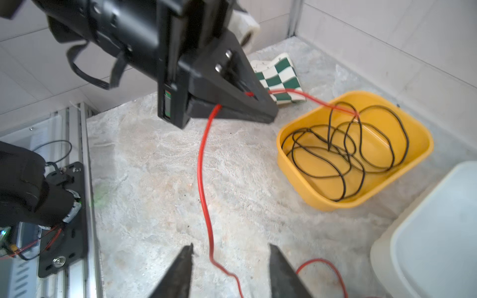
[request] Does the gripper lie to the right of the yellow tub at 360,100 in the frame?
[reply] No
[request] Compared with the yellow tub at 360,100, is the white bin at 424,251 down or up in the picture?
[reply] Down
[request] Please indicate whether the gripper jaws are to the right or left of the white bin at 424,251 in the image.
[reply] Left
